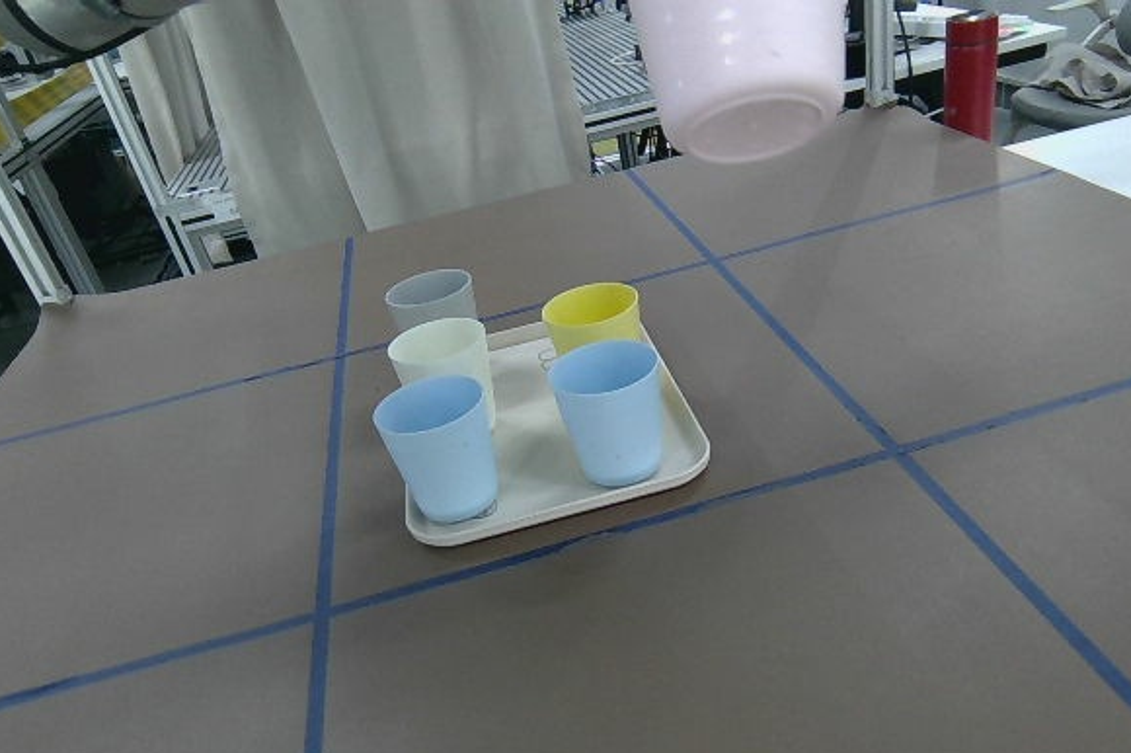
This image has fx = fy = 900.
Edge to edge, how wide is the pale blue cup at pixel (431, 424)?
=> 0.066 m
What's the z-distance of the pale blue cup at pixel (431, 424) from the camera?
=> 0.640 m
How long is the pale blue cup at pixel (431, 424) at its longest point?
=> 0.102 m
